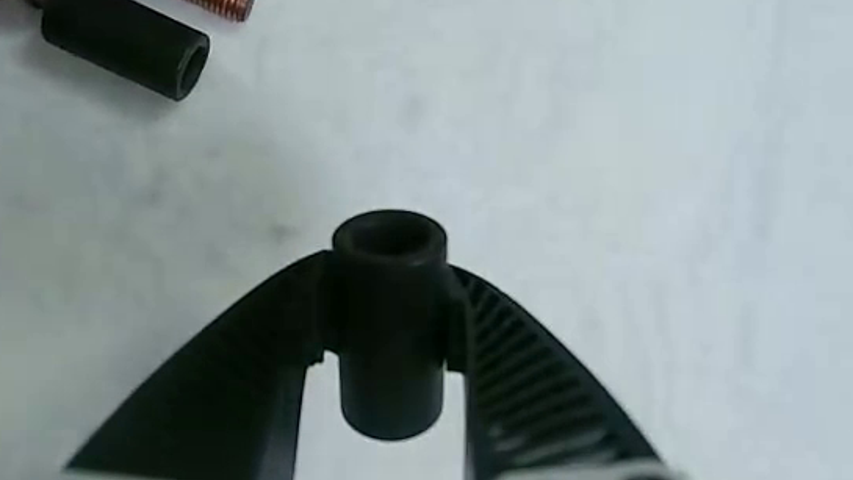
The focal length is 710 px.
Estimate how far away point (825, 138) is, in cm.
19.6
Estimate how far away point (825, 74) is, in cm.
19.8
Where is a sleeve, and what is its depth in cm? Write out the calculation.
Position in the image: (388, 335)
Opposite edges: (392, 440), (397, 210)
Apparent size = sqrt((397 - 392)^2 + (440 - 210)^2) = 230 px
Physical size ≈ 4.0 cm
Depth = focal length * physical size / apparent size = 710 * 4.0 / 230 = 12.3 cm
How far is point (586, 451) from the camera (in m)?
0.085
